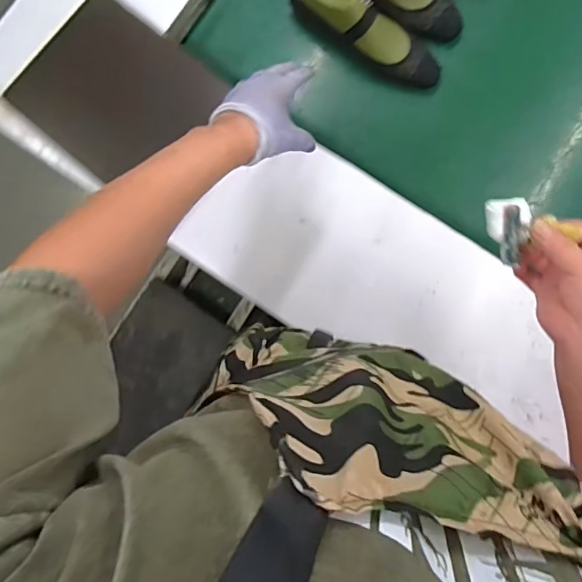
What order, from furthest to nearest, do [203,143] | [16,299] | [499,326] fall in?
[499,326] → [203,143] → [16,299]

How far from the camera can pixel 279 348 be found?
0.58 meters

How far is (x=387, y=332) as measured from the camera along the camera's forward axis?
2.250ft

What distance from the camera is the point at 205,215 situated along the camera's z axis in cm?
68.5

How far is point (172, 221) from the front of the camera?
18.19 inches

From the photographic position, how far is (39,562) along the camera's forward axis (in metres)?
0.21

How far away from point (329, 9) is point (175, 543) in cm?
67.4

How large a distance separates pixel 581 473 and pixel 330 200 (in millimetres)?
440

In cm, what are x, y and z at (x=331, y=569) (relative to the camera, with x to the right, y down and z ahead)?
(1.8, 10.4, 20.2)

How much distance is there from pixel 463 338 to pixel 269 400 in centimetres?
45.0

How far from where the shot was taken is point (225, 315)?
50.38 inches

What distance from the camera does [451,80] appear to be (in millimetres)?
686

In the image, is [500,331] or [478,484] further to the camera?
[500,331]

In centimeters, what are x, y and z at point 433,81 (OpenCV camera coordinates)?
(23.1, -34.1, 67.9)

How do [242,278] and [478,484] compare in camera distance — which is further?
[242,278]

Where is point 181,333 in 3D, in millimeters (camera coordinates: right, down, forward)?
(-264, 88, 1219)

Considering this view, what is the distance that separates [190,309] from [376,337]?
643 mm

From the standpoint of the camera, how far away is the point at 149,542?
21.5cm

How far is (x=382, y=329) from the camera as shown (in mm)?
687

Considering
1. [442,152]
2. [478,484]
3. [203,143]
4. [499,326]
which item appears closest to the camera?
[478,484]

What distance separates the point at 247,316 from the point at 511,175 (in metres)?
0.69

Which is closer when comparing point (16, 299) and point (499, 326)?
point (16, 299)

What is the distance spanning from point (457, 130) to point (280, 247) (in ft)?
1.18
